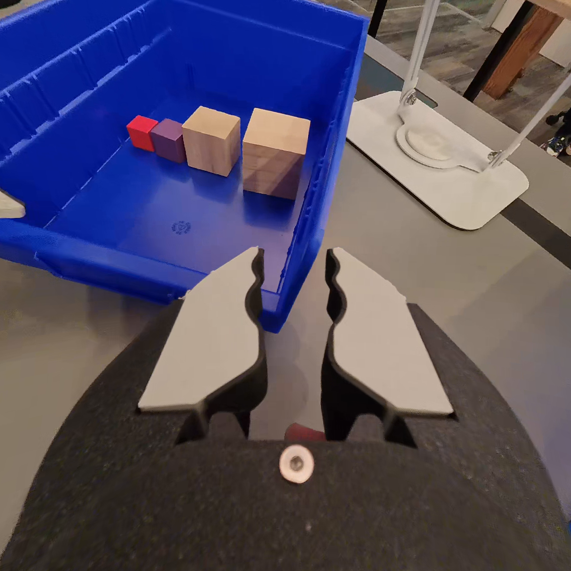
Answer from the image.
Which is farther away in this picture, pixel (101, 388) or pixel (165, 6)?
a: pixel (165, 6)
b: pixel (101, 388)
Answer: a
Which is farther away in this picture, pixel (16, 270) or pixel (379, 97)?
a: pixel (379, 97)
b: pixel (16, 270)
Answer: a
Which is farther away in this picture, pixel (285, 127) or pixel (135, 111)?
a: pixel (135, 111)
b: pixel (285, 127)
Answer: a
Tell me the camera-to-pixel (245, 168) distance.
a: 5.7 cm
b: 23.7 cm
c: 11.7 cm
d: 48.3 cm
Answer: b
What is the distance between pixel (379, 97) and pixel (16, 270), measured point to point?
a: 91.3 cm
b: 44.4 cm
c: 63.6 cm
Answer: b
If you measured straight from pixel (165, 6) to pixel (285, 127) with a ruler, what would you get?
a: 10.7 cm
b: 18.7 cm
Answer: b
